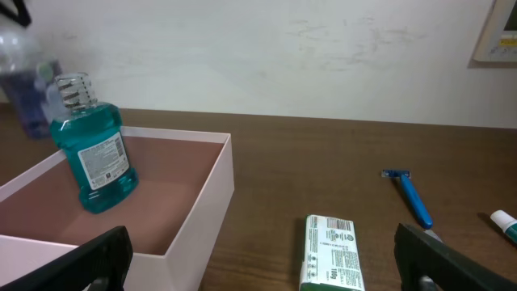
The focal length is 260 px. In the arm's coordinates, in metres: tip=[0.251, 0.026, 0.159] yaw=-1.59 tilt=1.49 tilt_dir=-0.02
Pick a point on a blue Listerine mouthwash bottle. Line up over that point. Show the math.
Blue Listerine mouthwash bottle: pixel (85, 129)
Spot straight below the gripper: below the picture
Offset right in the picture ≈ -0.200 m
Offset up in the picture ≈ 0.206 m
Picture right, in the arm's axes = (cos(yaw), sin(yaw)) = (cos(-1.59), sin(-1.59)) = (-0.019, -1.000)
Picture up, in the arm's axes = (-sin(yaw), cos(yaw)) = (1.000, -0.019)
Move = offset right × picture right + offset up × picture up = -0.200 × (-0.019, -1.000) + 0.206 × (1.000, -0.019) = (0.210, 0.196) m
Target = tip + move = (0.251, 0.026) + (0.210, 0.196) = (0.461, 0.222) m
Distance to move = √(0.210² + 0.196²) = 0.287 m
Lined up before the move (within 0.02 m)? 0.287 ≥ 0.02, so no
